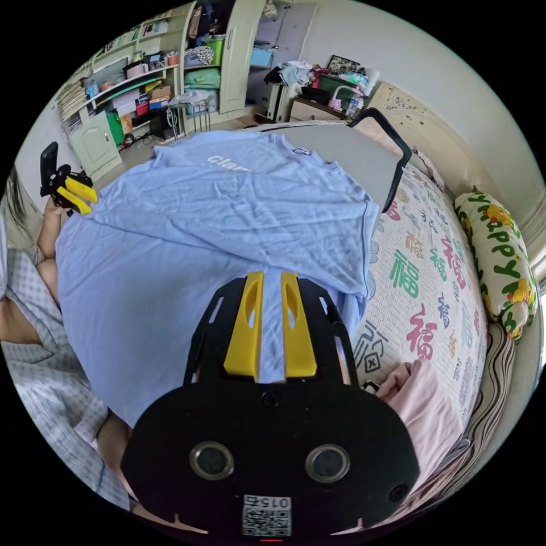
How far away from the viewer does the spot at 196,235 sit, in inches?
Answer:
Estimated at 9.2 in.
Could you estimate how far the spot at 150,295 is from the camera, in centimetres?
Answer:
About 18.6 cm.
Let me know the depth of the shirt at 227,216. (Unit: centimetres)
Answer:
25.8 cm from the camera.
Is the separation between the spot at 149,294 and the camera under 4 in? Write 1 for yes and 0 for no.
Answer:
0
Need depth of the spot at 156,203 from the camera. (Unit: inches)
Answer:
9.7 in, roughly.
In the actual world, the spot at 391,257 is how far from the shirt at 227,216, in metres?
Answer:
About 0.372 m.
